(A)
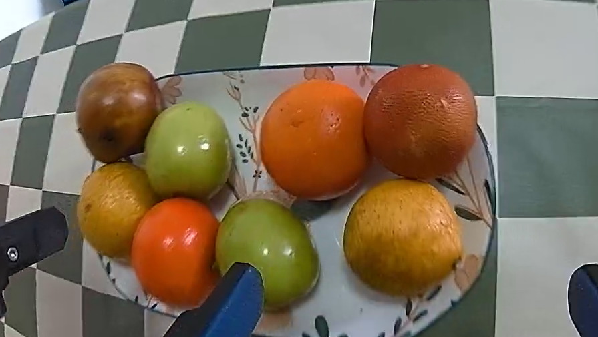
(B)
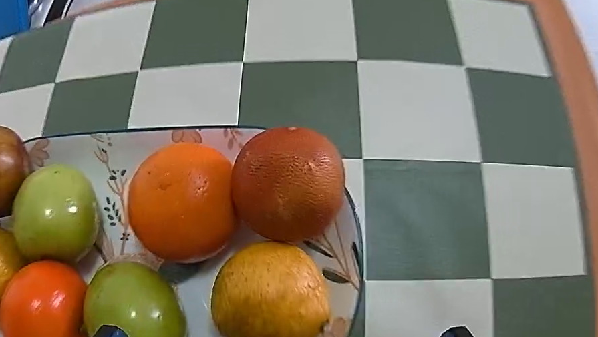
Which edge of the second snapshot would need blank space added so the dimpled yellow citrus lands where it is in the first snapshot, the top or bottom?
bottom
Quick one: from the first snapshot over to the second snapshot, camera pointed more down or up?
up
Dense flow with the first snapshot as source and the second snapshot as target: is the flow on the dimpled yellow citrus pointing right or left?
left
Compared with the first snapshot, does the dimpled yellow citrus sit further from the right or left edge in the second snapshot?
right
